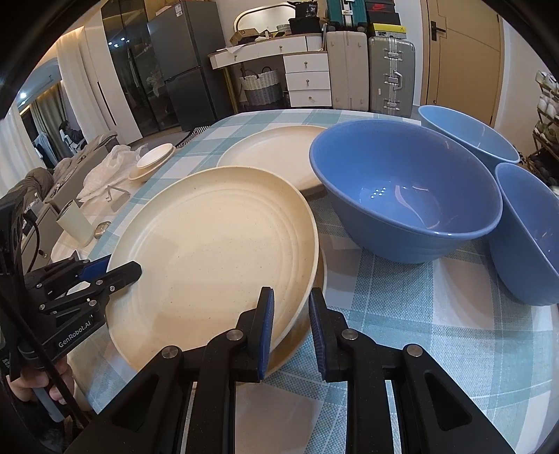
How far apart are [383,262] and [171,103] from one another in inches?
120.57

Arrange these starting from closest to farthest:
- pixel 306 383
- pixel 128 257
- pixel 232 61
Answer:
pixel 306 383
pixel 128 257
pixel 232 61

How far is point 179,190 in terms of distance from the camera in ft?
0.729

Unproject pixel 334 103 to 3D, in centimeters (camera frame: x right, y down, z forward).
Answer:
(43.6, -133.5, 173.9)

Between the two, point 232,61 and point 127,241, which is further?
point 232,61

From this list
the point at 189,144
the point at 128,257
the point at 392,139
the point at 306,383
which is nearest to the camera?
the point at 306,383

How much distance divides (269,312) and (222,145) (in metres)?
0.460

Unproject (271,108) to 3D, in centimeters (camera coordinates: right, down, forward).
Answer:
(-18.2, -140.6, 195.5)

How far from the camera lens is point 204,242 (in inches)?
7.72

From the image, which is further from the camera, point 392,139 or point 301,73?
point 301,73

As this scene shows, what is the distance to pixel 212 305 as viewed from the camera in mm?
159

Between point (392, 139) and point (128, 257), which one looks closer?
point (128, 257)

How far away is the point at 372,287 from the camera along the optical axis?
19.2cm

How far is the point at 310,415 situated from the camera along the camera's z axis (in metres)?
0.128

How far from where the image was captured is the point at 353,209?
0.133m

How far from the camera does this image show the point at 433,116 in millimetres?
264

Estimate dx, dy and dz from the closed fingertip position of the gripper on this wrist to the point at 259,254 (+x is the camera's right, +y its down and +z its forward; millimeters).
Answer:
(-26, -26, 50)

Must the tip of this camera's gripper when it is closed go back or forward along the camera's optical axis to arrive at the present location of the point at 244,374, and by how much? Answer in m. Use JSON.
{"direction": "back", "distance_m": 0.067}

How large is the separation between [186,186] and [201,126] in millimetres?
2523

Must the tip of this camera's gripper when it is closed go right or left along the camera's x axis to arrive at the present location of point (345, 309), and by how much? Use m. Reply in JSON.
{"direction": "right", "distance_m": 0.050}

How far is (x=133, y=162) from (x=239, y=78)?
167.3cm

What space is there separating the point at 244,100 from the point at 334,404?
104.29 inches

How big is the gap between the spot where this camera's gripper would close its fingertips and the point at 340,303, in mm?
77

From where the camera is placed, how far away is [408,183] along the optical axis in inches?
9.20

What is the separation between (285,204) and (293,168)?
0.524ft

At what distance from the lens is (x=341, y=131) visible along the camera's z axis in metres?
0.211

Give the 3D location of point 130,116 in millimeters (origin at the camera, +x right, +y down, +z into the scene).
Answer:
(-2430, -1917, 2176)
